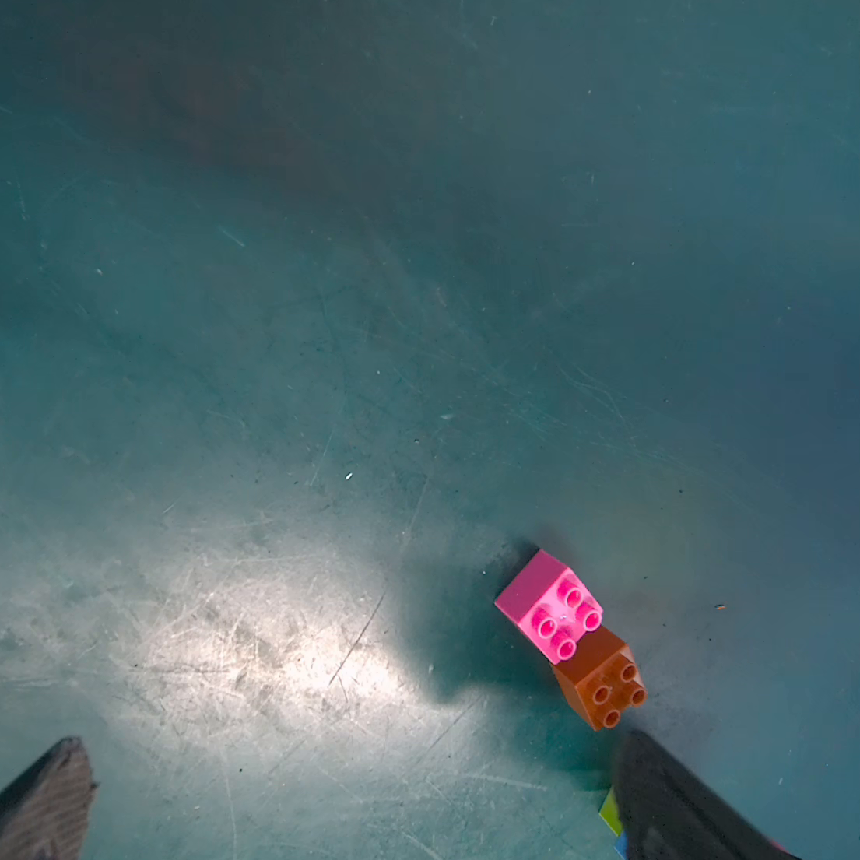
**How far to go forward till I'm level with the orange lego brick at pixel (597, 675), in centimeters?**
9.9 cm

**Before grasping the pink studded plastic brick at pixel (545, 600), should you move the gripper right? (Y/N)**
Y

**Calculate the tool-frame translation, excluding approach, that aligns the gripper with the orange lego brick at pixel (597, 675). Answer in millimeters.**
109 mm right; 112 mm down

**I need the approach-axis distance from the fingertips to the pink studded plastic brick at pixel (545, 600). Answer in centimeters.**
10.0 cm

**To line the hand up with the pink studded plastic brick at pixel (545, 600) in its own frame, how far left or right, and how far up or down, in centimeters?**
7.9 cm right; 7.2 cm down

